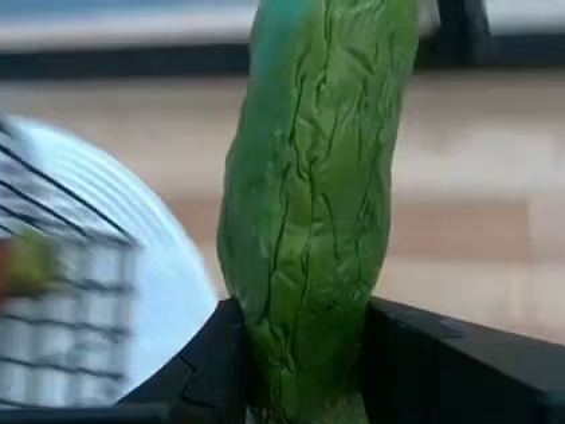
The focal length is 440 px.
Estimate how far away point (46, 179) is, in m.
0.284
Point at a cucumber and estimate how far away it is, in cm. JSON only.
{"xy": [305, 212], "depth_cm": 7.8}
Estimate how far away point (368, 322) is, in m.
0.088
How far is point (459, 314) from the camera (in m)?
0.233
